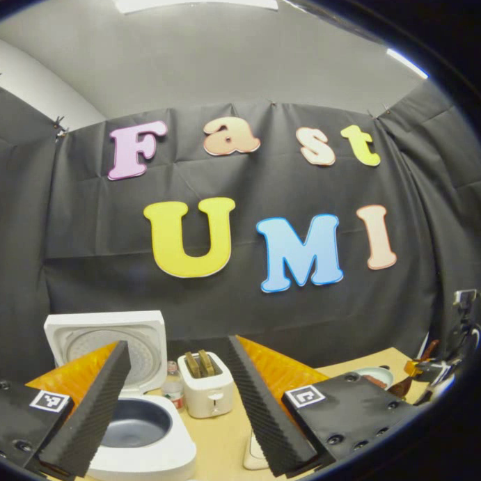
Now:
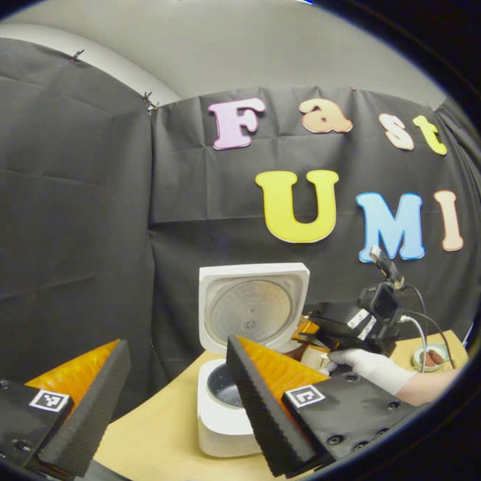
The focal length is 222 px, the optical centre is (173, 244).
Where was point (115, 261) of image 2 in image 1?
[8, 298]
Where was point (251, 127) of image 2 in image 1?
[148, 153]
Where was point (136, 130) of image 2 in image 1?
[38, 160]
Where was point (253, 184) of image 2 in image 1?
[141, 217]
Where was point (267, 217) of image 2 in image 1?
[155, 252]
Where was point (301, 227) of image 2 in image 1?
[192, 261]
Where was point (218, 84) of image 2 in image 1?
[144, 107]
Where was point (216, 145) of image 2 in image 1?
[111, 175]
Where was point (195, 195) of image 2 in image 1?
[86, 229]
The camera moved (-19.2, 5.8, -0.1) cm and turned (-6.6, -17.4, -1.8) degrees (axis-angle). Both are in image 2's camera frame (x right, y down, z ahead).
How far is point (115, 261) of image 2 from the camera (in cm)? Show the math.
Match in image 1: (8, 298)
Lens distortion: too large to triangulate
Depth by eye ≈ 89.0 cm
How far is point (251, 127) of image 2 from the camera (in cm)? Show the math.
Match in image 1: (148, 153)
Lens distortion: too large to triangulate
Depth by eye ≈ 88.6 cm
